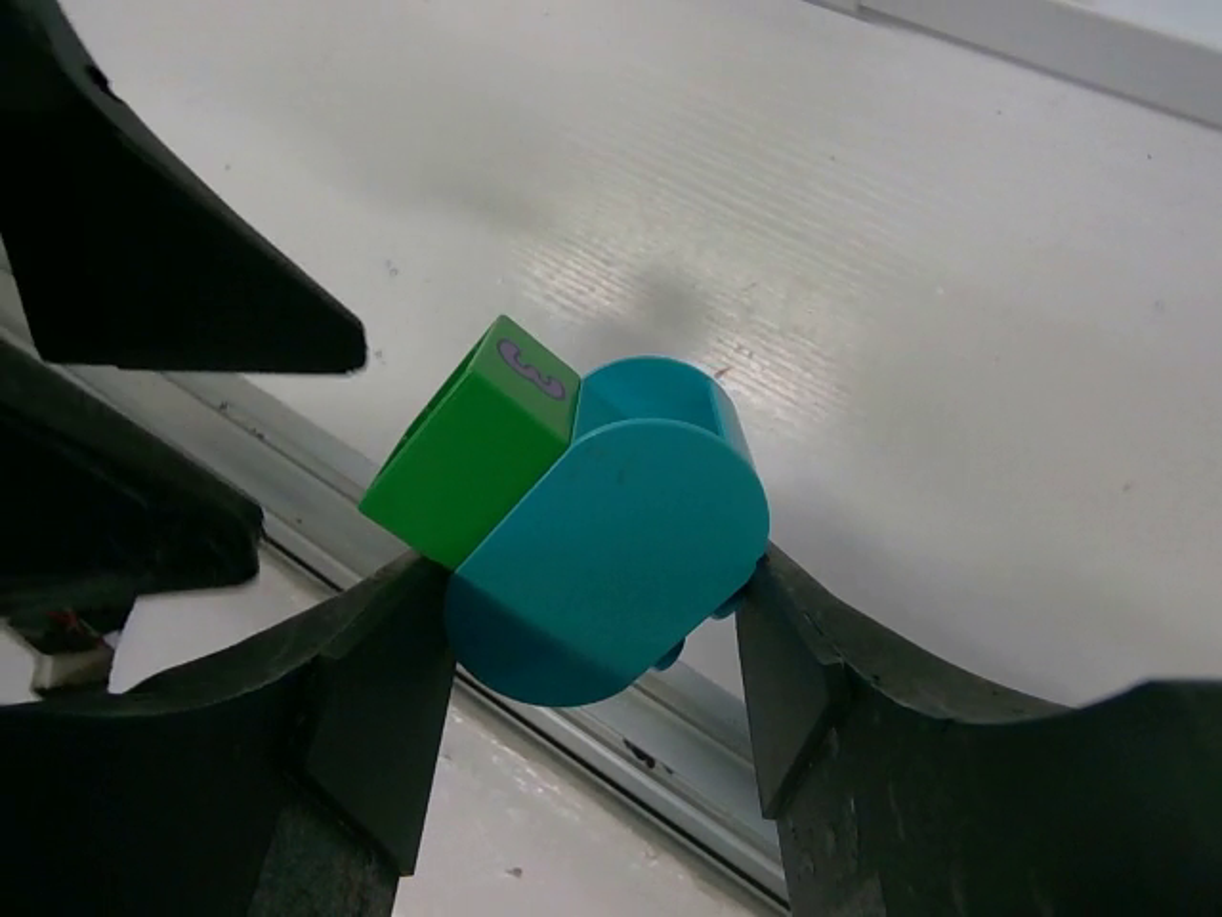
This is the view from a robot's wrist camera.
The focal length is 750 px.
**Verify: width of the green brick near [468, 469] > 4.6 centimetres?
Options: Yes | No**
No

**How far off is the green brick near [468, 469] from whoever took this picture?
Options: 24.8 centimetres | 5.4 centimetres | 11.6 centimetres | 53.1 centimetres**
11.6 centimetres

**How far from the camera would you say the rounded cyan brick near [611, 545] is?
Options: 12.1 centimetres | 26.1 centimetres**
12.1 centimetres

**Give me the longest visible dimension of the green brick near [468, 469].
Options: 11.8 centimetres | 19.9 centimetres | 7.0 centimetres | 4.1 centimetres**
4.1 centimetres

